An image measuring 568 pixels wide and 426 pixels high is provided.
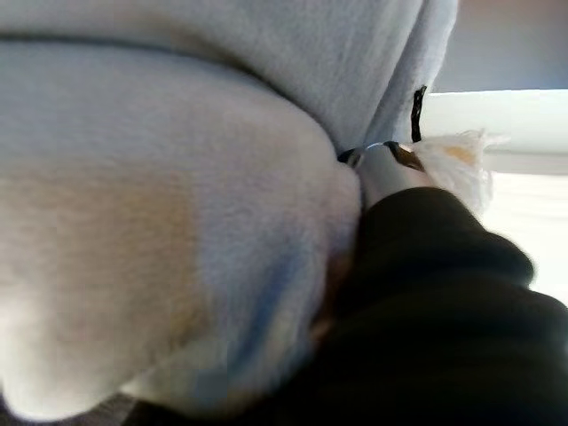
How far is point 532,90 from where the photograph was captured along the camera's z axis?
409 mm
